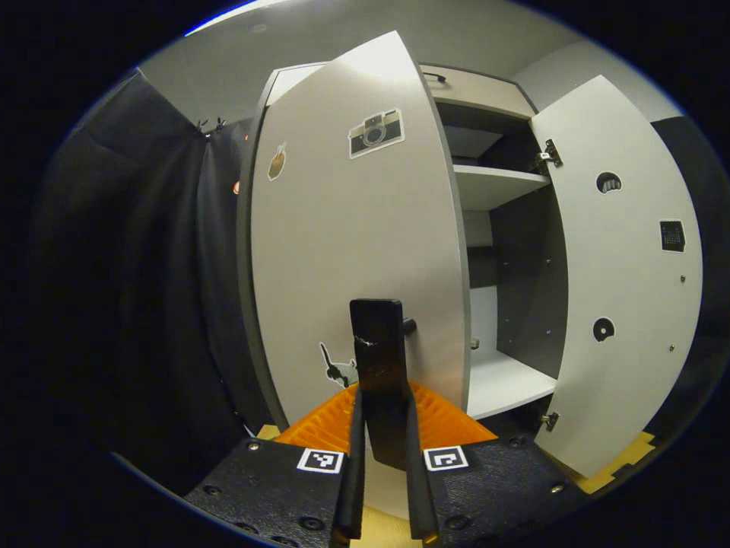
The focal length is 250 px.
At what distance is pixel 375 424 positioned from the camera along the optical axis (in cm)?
11.6

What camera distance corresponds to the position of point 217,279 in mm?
698

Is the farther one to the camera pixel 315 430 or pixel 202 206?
pixel 202 206

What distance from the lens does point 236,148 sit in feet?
2.233

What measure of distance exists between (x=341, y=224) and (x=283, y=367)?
0.646 ft

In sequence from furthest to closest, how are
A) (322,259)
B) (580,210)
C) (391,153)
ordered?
(580,210)
(322,259)
(391,153)

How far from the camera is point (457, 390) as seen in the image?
0.132 metres

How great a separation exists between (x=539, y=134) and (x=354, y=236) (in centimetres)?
42.3

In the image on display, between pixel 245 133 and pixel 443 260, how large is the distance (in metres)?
0.934

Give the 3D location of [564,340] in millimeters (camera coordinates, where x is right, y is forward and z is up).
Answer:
(355, 312, -136)

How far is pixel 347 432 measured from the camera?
0.085 meters

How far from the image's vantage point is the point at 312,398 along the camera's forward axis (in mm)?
226

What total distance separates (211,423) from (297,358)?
0.735 meters

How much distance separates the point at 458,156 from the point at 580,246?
43.1cm

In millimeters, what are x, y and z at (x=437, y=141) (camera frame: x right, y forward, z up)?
(47, 136, 101)

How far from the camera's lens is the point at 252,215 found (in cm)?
27.2

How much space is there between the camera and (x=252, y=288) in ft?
0.894

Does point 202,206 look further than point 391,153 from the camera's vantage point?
Yes

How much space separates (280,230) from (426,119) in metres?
0.180

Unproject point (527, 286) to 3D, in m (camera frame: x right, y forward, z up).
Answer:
(0.350, 0.442, -0.030)

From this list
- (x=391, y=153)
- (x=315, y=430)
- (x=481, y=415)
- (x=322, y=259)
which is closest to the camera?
(x=315, y=430)

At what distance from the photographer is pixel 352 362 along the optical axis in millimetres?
186

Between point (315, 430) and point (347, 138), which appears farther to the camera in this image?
point (347, 138)
